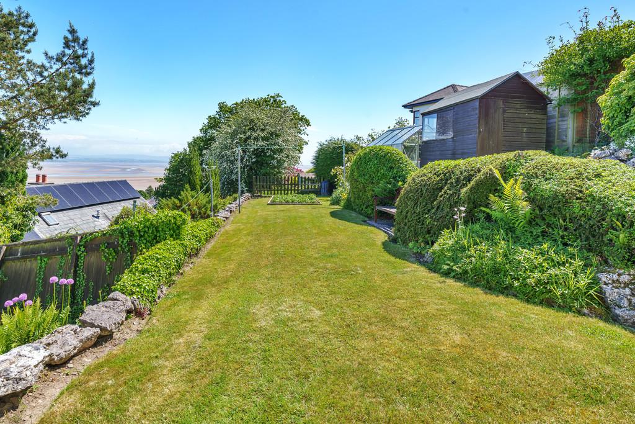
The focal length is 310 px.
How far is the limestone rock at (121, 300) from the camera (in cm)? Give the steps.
Opposite edges: (108, 295), (134, 310)
True size ≈ 37.3 cm
Apparent size = √((134 - 108)² + (310 - 295)²) = 30 px
Depth = focal length · true size / apparent size = 310 · 37.3 / 30 = 385.4 cm
